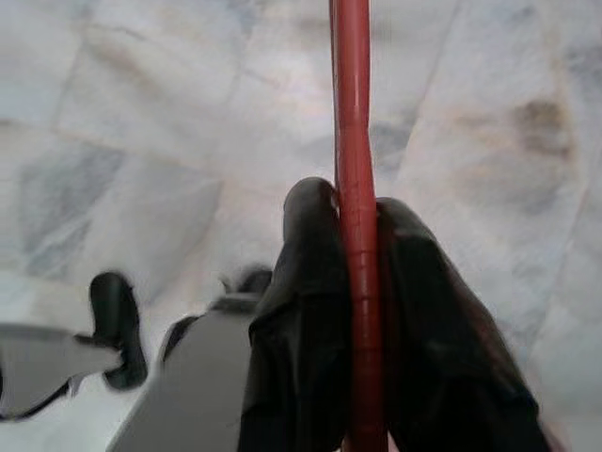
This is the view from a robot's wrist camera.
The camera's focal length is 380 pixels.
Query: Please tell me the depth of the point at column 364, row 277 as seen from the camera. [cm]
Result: 7.0
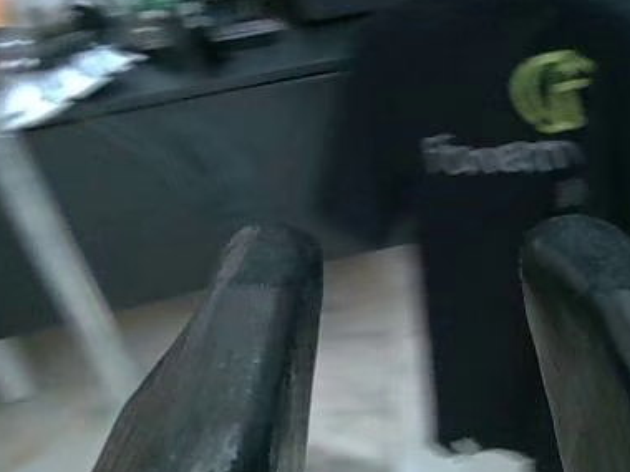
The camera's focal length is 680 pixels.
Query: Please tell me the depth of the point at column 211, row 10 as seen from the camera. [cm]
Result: 106.3
